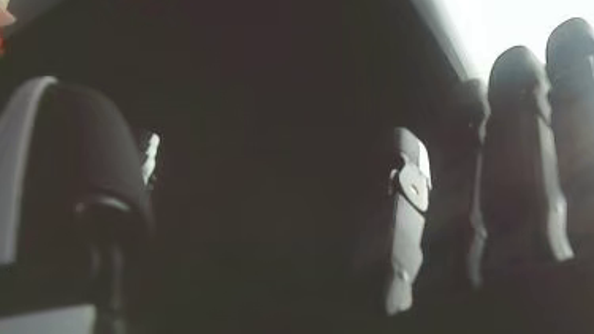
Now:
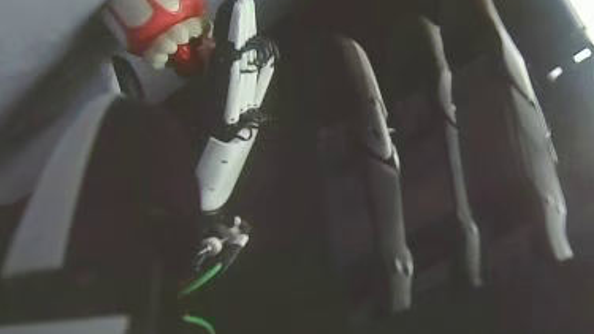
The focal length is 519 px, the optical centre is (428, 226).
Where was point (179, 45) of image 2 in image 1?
out of view
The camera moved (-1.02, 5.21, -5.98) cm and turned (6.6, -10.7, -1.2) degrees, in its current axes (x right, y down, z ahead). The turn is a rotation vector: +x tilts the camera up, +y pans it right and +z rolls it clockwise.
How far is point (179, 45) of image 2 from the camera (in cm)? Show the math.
Same point in image 1: out of view, so can't triangulate
Estimated depth ≈ 37.3 cm
